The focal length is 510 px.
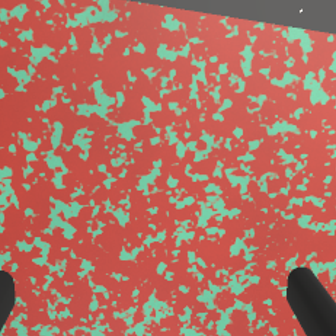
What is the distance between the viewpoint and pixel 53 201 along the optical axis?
0.228 m

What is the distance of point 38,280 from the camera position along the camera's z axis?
23.7 centimetres

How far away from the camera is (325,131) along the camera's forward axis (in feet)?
0.743

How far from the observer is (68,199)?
8.99 inches

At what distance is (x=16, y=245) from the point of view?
0.232 meters

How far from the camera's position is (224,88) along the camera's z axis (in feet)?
0.720

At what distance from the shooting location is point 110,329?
0.246 meters

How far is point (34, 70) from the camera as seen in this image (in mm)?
213

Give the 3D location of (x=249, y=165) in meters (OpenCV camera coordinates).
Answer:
(0.036, -0.001, 0.229)

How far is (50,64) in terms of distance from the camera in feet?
0.699
